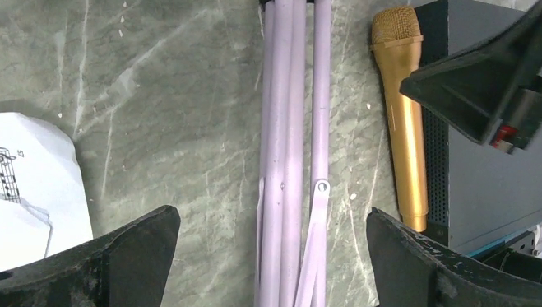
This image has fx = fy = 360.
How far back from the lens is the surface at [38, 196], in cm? about 21cm
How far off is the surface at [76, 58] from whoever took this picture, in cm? about 23cm
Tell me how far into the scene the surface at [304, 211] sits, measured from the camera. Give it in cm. about 33cm
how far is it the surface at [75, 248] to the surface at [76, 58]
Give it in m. about 0.18m
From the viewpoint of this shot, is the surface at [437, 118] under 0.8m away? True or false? true
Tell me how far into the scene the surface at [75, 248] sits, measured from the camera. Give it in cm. about 10cm
